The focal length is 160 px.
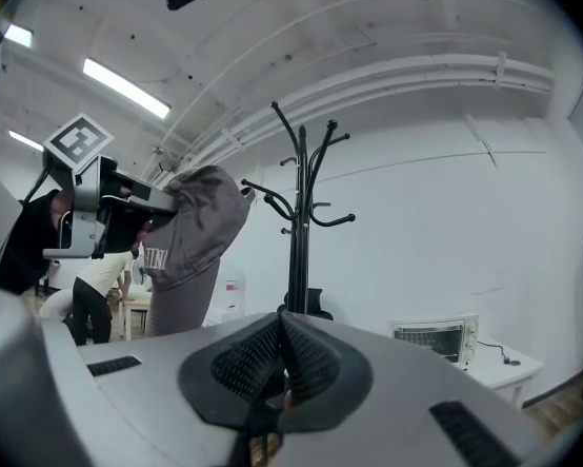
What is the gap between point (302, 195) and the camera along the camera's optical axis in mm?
443

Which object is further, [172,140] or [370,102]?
[172,140]

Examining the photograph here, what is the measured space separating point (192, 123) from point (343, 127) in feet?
8.439

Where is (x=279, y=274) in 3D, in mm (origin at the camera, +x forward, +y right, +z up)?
(1540, -117, -408)

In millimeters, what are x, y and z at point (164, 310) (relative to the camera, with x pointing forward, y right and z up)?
(164, -169, -105)

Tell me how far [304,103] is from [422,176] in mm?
1304

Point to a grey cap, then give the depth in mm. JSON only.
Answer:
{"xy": [192, 239], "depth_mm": 186}

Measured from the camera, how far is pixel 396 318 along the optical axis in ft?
3.173

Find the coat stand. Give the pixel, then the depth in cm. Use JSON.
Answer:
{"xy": [303, 215], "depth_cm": 42.8}

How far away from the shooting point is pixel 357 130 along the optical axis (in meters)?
1.539

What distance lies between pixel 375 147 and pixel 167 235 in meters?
1.792

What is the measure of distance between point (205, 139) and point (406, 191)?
2.810 meters

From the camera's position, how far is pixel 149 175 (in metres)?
2.608

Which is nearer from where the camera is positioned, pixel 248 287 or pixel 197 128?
pixel 248 287

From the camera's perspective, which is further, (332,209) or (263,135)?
(263,135)

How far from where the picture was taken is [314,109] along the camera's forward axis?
1377mm

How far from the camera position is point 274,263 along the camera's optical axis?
160.8cm

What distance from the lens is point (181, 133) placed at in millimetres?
2309

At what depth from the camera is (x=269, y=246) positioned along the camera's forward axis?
1690 millimetres
